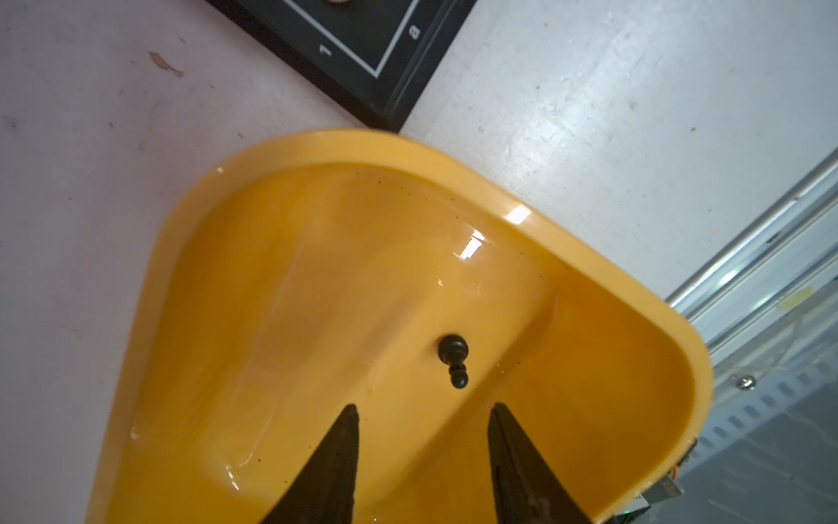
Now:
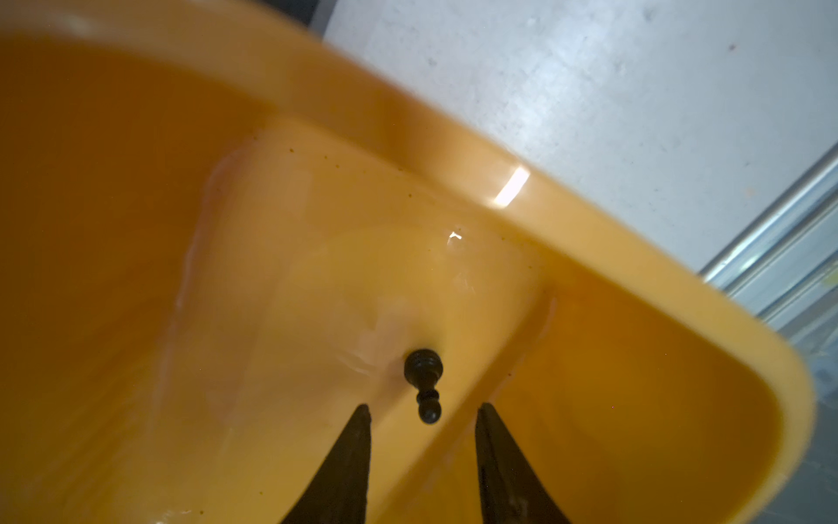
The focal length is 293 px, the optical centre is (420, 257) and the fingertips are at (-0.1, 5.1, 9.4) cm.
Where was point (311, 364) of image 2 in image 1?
[365, 340]
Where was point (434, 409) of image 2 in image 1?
[463, 377]
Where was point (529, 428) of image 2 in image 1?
[535, 407]
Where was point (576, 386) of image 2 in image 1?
[572, 369]
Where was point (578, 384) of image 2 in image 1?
[573, 368]
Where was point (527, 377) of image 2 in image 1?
[533, 366]
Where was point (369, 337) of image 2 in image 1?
[410, 323]
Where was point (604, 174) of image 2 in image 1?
[600, 211]
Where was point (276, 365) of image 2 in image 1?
[339, 339]
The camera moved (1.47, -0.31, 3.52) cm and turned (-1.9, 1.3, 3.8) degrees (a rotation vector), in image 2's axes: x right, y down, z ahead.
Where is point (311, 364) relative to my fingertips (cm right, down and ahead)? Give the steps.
In image 1: (365, 340)
Lens distortion: small
With the camera's turn undone = (365, 340) rotated by (1.9, -1.3, -3.8) degrees = (364, 334)
Parallax in x = 364 − 311 = 53 px
Pixels from centre = 364 − 420 = -56 px
Depth = (focal length × move right − pixels from centre × move ahead) / parallax = (293 × 1.47 − (-56) × 3.52) / 53 = (430.71 − (-197.12)) / 53 = 627.83 / 53 = 11.8 cm
Right of the camera ≈ -4.4 cm
Down from the camera ≈ 4.0 cm
From the fingertips = (right, down, depth) − fingertips = (-4.4, 4.0, 11.8) − (-0.1, 5.1, 9.4) = (-4.3, -1.1, 2.4) cm
Between the fingers? no
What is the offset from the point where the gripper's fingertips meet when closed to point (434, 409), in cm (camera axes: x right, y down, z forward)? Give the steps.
In image 1: (463, 377)
Lens distortion: small
With the camera's turn undone = (463, 377) rotated by (1.9, -1.3, -3.8) degrees = (463, 363)
Parallax in y = 363 − 409 = -46 px
Pixels from centre = 363 − 257 = 106 px
Depth = (focal length × move down − pixels from centre × move ahead) / parallax = (293 × (-0.31) − 106 × 3.52) / (-46) = (-90.83 − 373.12) / (-46) = -463.95 / (-46) = 10.1 cm
Right of the camera ≈ 0.5 cm
Down from the camera ≈ 4.9 cm
From the fingertips = (right, down, depth) − fingertips = (0.5, 4.9, 10.1) − (-0.1, 5.1, 9.4) = (0.6, -0.2, 0.7) cm
Between the fingers? maybe
